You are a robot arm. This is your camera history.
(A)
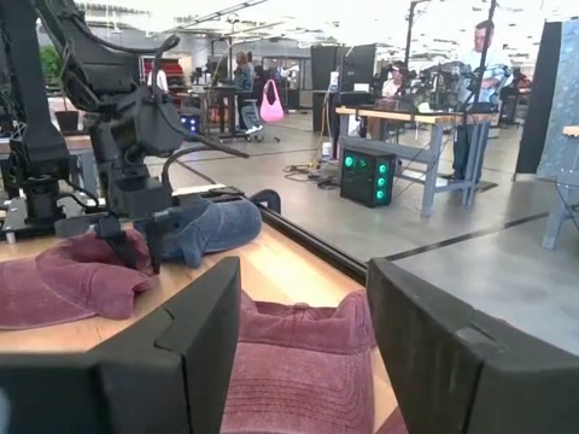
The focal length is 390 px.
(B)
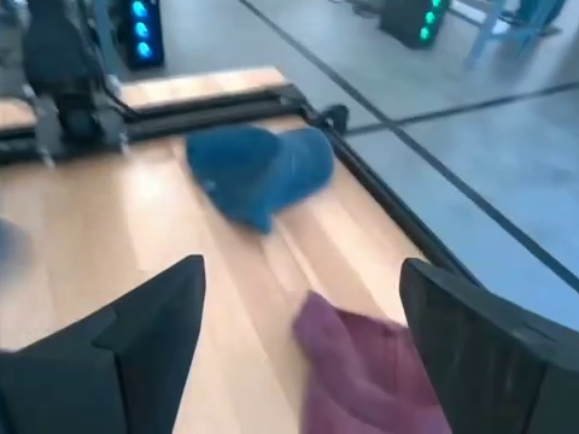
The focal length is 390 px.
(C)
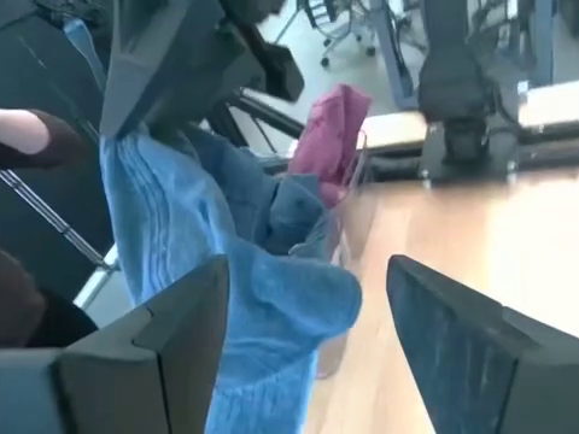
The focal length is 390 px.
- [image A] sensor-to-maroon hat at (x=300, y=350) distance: 0.3 meters.
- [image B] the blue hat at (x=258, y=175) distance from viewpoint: 0.5 meters.
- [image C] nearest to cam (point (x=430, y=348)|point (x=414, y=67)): Point (x=430, y=348).
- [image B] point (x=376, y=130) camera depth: 2.4 meters.
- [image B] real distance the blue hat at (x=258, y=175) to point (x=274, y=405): 0.3 meters.
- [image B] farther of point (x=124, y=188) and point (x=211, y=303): Point (x=124, y=188).
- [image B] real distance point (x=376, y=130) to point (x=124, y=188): 2.1 meters.
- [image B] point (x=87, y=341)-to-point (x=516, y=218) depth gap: 1.9 meters.
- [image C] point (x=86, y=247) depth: 2.2 meters.
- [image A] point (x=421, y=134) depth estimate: 3.9 meters.
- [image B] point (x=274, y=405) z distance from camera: 0.4 meters.
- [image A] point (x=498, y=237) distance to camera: 3.2 meters.
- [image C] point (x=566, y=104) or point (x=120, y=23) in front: Point (x=120, y=23).
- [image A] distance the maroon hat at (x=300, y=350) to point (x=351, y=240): 2.8 meters.
